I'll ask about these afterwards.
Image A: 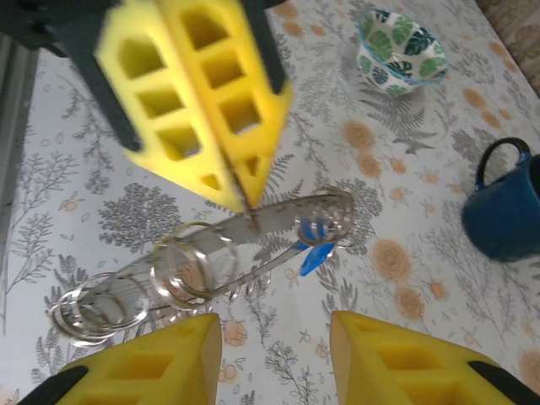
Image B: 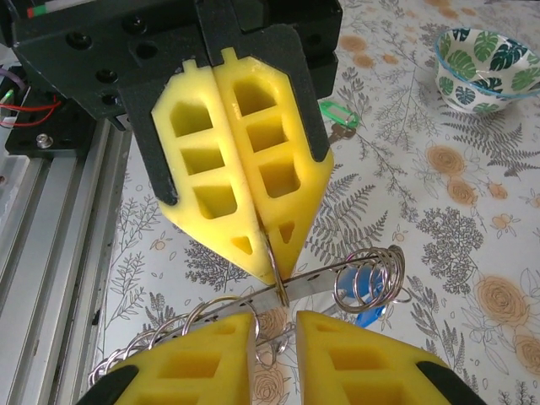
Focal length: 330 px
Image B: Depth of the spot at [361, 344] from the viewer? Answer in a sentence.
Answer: I'd estimate 70 mm.
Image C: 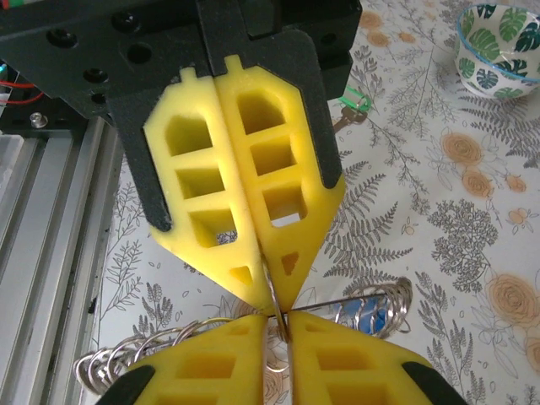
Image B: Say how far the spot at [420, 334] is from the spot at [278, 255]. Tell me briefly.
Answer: About 202 mm.
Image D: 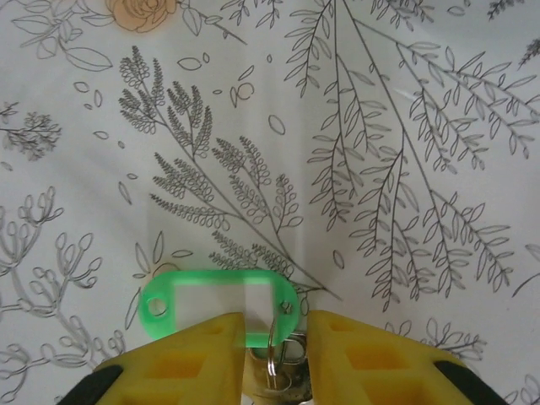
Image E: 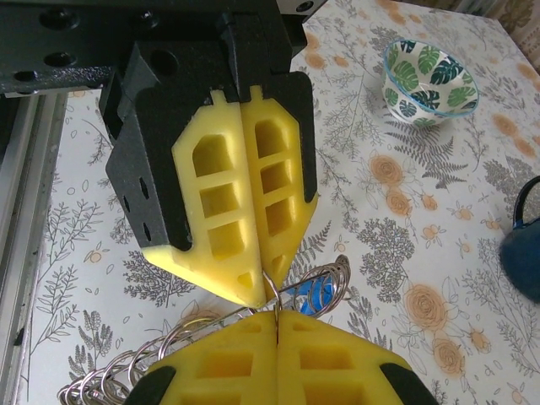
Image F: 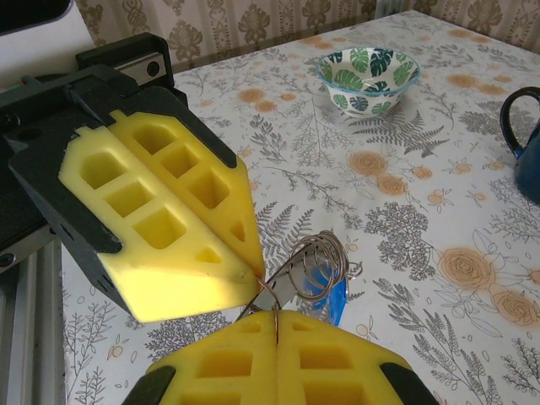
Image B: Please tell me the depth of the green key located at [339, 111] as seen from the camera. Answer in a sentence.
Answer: It's 368 mm away.
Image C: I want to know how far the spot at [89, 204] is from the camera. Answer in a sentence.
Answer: The depth is 268 mm.
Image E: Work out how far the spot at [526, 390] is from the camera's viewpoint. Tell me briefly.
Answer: Close to 277 mm.
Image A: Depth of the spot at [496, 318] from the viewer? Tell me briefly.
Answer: Depth: 317 mm.
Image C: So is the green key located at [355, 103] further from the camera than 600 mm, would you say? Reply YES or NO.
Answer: NO
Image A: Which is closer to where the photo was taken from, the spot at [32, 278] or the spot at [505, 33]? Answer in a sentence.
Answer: The spot at [32, 278] is closer to the camera.
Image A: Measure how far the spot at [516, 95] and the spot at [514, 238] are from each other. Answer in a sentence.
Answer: I'd say 338 mm.
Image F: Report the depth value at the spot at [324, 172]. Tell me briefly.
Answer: 359 mm, roughly.
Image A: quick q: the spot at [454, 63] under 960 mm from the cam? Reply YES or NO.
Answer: YES
